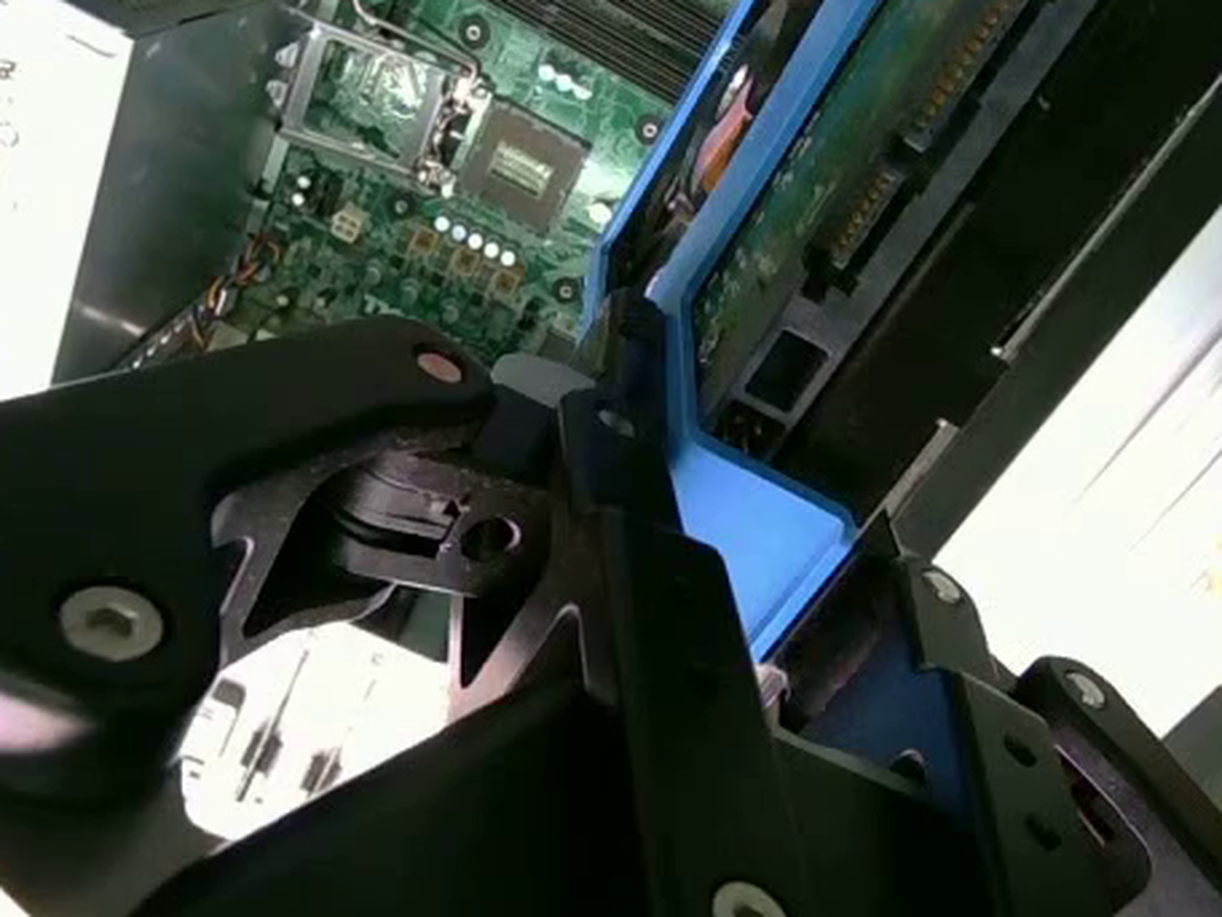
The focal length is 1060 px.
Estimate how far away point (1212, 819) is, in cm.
10.8
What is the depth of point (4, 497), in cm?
7.1
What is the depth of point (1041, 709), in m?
0.120
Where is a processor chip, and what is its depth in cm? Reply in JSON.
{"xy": [526, 162], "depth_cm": 41.7}
